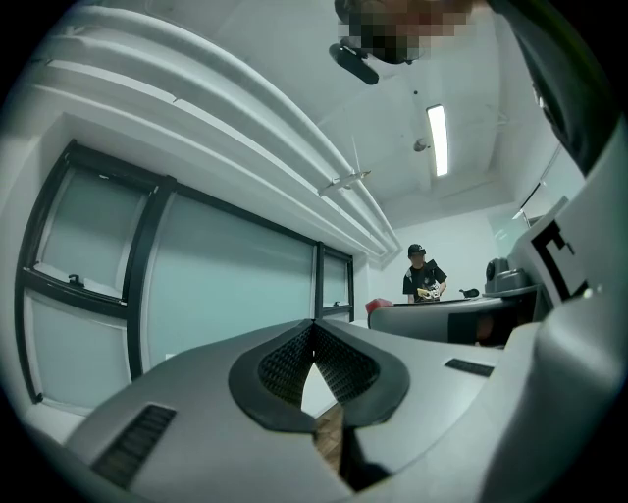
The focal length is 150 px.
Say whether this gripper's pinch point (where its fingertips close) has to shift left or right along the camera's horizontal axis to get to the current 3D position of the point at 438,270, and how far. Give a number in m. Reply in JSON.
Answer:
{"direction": "right", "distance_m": 1.566}

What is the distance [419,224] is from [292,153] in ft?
10.061

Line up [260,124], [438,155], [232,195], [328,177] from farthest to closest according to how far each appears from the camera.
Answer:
1. [438,155]
2. [328,177]
3. [232,195]
4. [260,124]

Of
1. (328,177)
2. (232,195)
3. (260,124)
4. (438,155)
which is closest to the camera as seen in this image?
(260,124)

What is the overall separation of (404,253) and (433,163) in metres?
1.933

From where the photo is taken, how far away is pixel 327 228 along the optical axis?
64.59 inches

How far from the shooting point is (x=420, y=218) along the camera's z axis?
2793mm

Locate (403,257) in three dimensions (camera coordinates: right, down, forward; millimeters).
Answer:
(1916, 178, 2872)

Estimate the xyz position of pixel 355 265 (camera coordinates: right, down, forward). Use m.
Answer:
(0.726, 0.280, 2.496)

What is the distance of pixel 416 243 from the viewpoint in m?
2.753

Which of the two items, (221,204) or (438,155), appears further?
(438,155)

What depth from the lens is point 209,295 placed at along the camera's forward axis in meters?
0.944

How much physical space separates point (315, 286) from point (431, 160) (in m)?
3.085

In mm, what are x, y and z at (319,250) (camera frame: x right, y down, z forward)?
(75, 6, 1897)

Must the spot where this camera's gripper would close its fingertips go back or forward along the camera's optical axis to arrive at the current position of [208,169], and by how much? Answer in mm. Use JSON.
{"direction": "forward", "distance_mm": 641}

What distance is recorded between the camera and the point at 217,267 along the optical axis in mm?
1029

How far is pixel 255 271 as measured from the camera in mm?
1277

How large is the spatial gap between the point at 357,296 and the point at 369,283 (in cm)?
28.6

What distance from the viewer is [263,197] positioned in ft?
3.481

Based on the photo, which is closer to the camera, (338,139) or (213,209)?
(213,209)

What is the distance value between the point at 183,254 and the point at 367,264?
2381 mm

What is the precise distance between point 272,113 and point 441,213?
3434mm

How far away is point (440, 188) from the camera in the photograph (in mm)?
2594

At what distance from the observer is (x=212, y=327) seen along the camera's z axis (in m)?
0.904

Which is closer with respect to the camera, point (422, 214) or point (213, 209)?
point (213, 209)

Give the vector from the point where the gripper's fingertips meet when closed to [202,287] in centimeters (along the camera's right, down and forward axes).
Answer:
(-81.4, 22.2, 80.7)

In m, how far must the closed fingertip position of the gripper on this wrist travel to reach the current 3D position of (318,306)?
1.694
